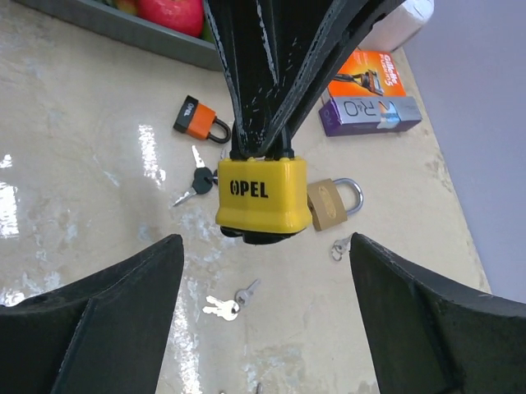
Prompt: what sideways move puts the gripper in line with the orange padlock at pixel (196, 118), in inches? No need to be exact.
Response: Approximately 4 inches to the left.

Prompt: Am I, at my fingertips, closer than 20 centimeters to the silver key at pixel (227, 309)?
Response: No.

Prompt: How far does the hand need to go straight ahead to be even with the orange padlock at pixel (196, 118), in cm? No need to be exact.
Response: Roughly 25 centimeters.

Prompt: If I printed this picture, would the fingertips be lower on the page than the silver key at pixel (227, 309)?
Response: No.

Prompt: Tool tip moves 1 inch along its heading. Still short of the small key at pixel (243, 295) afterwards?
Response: Yes.

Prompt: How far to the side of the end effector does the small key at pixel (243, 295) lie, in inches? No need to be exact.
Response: It comes to 1 inch to the left.

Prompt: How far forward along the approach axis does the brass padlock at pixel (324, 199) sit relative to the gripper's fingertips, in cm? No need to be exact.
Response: 21 centimeters more.

